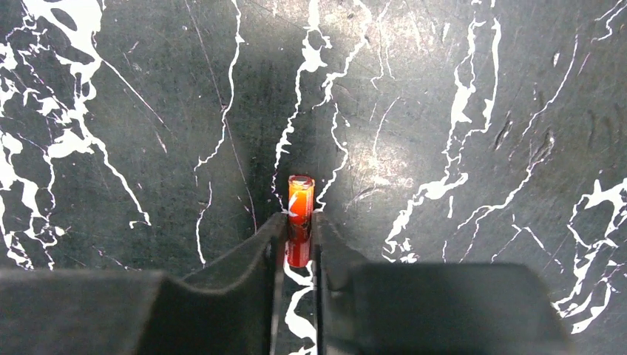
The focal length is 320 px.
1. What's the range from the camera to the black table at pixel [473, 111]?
13.7 cm
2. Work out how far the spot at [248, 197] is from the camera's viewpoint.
14.8 cm
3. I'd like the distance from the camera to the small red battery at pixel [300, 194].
13.8 cm
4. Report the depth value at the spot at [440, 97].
13.4 cm
